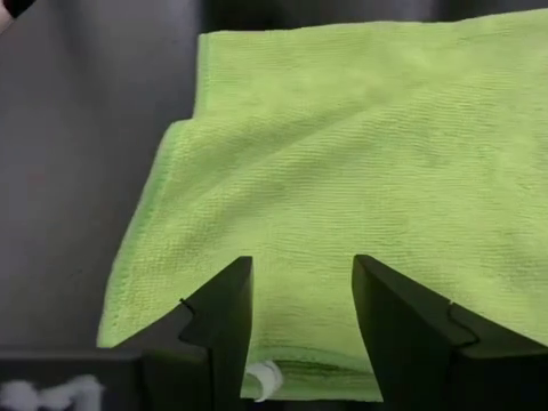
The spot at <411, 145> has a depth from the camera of 16.3 cm.
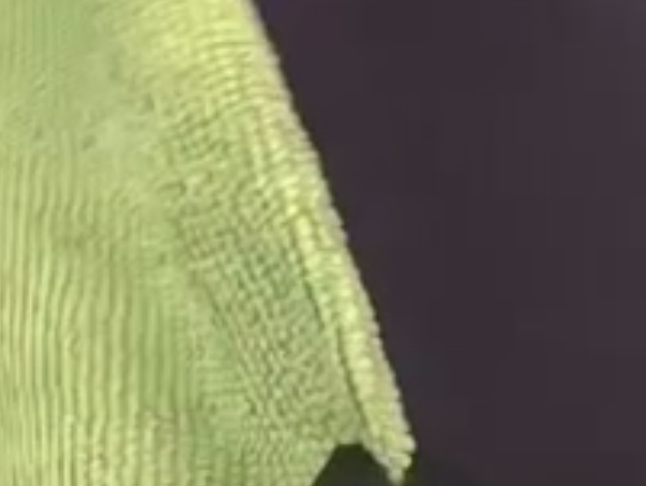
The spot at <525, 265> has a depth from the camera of 22.1 cm.
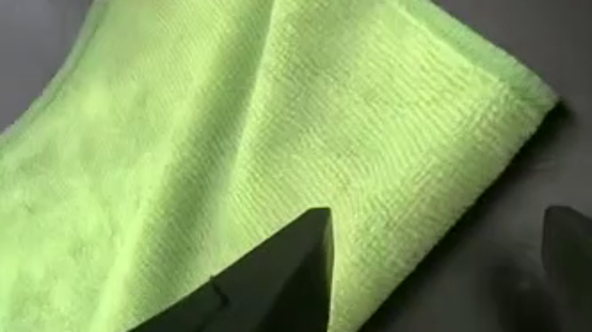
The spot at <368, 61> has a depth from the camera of 16.5 cm.
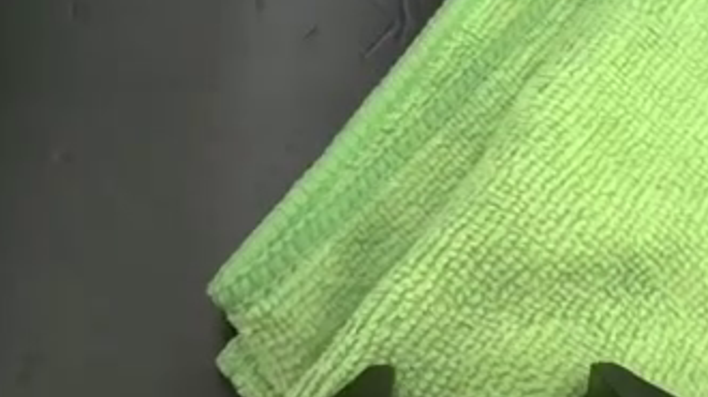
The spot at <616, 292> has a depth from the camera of 11.9 cm.
